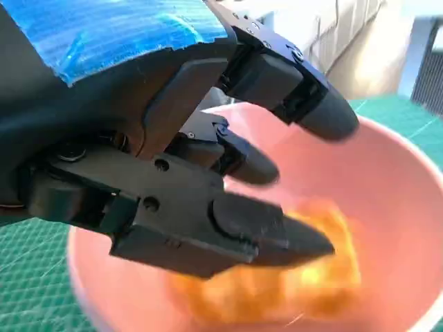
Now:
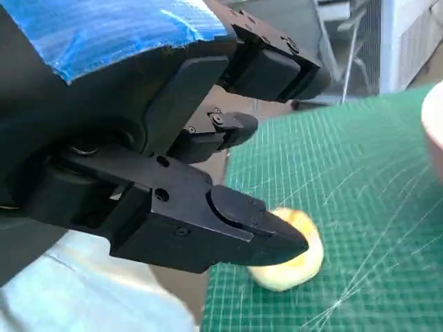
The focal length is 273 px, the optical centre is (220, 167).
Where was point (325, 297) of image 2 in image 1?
out of view
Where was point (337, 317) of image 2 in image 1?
out of view
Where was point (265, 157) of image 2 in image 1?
hidden
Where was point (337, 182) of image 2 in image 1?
hidden
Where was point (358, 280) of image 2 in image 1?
out of view
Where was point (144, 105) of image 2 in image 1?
on the gripper
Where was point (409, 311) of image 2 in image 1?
out of view
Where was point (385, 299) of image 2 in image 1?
out of view
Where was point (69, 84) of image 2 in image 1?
on the gripper
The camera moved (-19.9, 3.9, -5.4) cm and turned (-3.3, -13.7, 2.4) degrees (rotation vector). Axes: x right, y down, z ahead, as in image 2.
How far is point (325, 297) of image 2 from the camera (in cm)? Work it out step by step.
Match in image 1: out of view, so can't triangulate
Estimated depth ≈ 24.3 cm
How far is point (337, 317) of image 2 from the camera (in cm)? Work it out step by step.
Match in image 1: out of view, so can't triangulate
Estimated depth ≈ 22.8 cm
